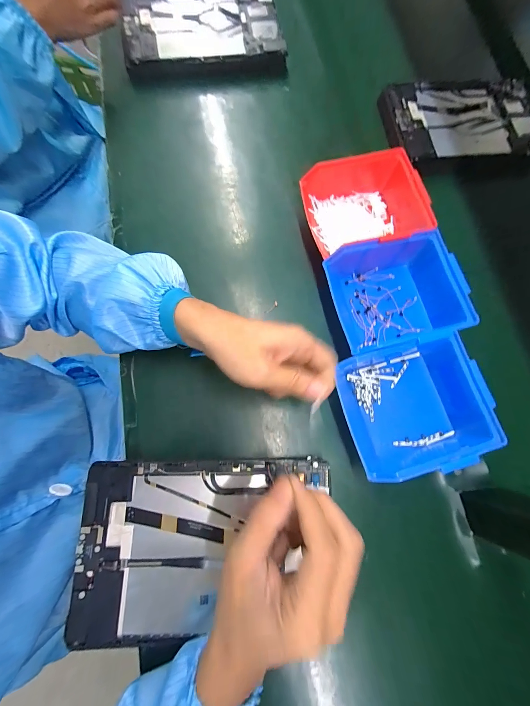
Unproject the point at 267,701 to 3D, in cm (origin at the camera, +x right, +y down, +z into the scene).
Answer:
(0.3, 33.1, 27.0)

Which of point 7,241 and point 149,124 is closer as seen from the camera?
point 7,241

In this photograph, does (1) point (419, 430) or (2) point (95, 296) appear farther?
(1) point (419, 430)

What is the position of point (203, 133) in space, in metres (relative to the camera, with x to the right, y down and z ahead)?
(-0.092, -0.330, 0.427)

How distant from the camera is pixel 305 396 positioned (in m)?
0.255

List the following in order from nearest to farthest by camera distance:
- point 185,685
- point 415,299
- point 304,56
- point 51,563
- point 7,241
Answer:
point 185,685
point 51,563
point 7,241
point 415,299
point 304,56

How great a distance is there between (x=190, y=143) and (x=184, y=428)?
1.356 ft

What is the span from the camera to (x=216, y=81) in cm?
44.7

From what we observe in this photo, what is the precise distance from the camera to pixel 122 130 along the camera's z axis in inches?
16.87

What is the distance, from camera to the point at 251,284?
16.40 inches

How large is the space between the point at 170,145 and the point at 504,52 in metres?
1.301

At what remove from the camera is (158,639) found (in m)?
0.253

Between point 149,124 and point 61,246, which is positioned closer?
point 61,246

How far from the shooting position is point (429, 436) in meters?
0.331

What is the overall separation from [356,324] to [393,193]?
209 mm

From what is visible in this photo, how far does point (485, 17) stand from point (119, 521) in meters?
1.651

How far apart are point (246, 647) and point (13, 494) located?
8.63 inches

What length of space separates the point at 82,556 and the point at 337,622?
23.1 centimetres

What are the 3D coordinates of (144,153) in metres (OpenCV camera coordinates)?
(-0.177, -0.293, 0.417)

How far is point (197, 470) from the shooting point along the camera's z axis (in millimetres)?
288

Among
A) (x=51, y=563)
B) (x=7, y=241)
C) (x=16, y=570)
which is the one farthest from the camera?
(x=7, y=241)

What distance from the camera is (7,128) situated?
0.380 m

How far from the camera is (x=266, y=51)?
0.442 m
